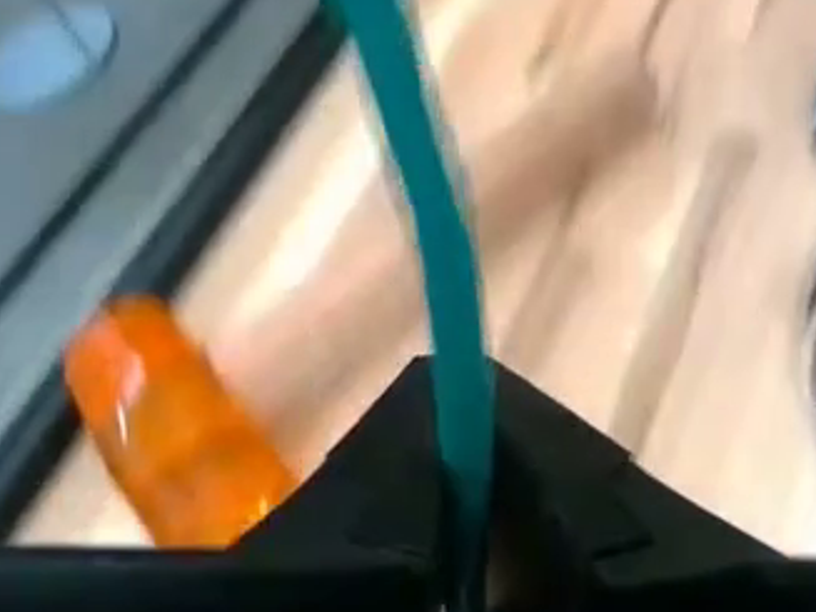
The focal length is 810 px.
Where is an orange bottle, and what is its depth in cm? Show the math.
Location: (173, 425)
Edges: (107, 473), (222, 381)
Size in the image = sqrt((222 - 107)**2 + (473 - 381)**2) = 147 px
Actual size ~ 4.5 cm
Depth = focal length * actual size / size in the image = 810 * 4.5 / 147 = 24.8 cm
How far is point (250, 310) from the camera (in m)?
0.330
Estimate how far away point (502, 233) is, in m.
0.310
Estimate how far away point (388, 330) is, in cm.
29.6
